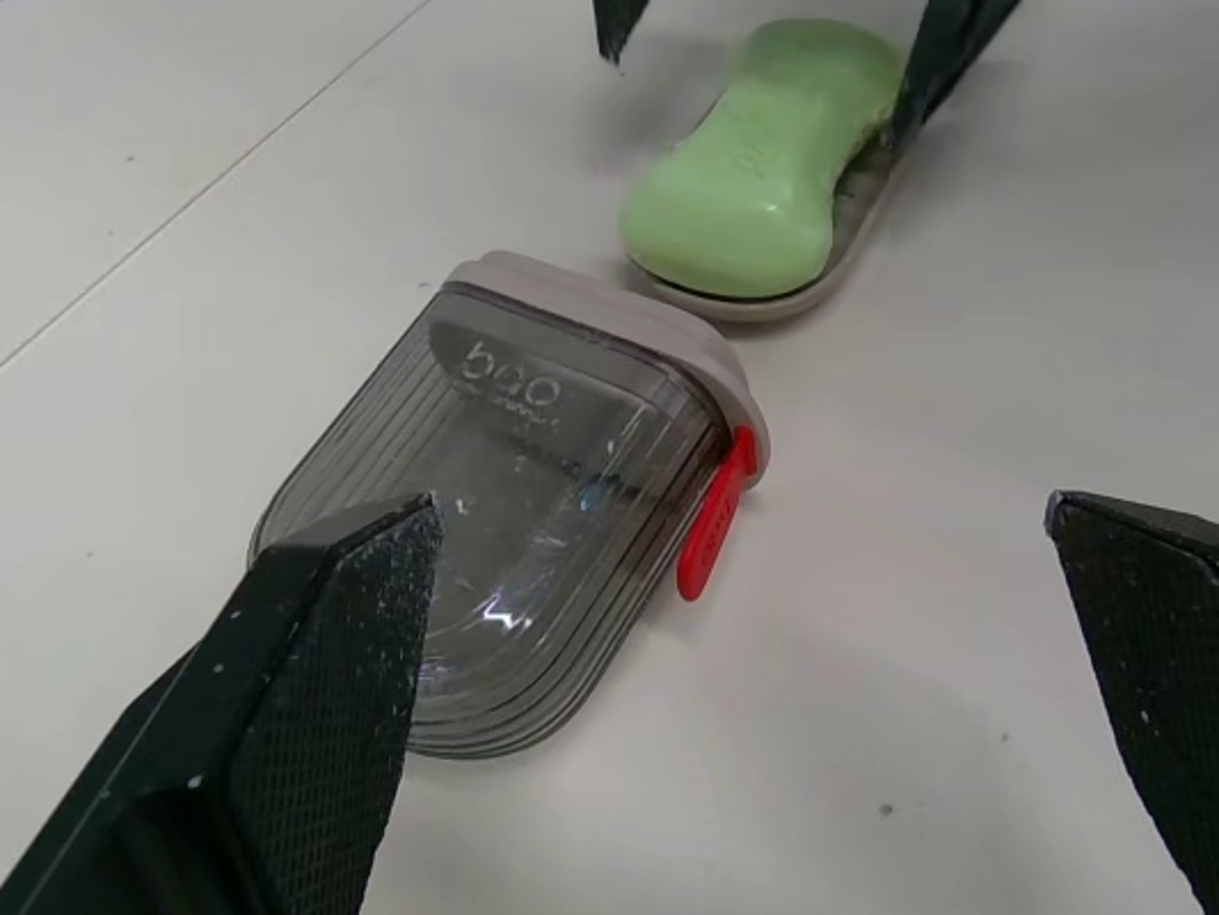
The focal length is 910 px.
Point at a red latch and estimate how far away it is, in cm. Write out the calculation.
Position in the image: (716, 529)
Opposite edges: (682, 595), (751, 429)
Size in the image = sqrt((751 - 682)^2 + (595 - 429)^2) = 180 px
Actual size: about 3.3 cm
Depth = focal length * actual size / size in the image = 910 * 3.3 / 180 = 16.7 cm
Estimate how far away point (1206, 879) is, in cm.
7.5
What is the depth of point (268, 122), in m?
0.27
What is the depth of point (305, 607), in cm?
6.9
